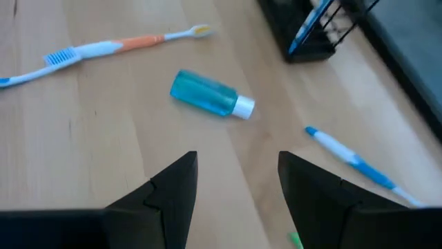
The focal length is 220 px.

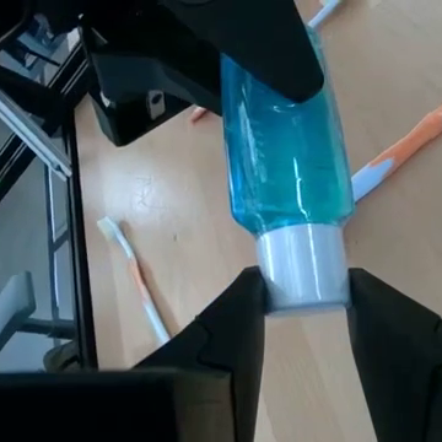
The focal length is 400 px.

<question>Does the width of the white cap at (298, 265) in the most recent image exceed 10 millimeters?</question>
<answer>yes</answer>
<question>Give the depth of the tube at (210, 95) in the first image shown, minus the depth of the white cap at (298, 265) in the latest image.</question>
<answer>147 millimeters</answer>
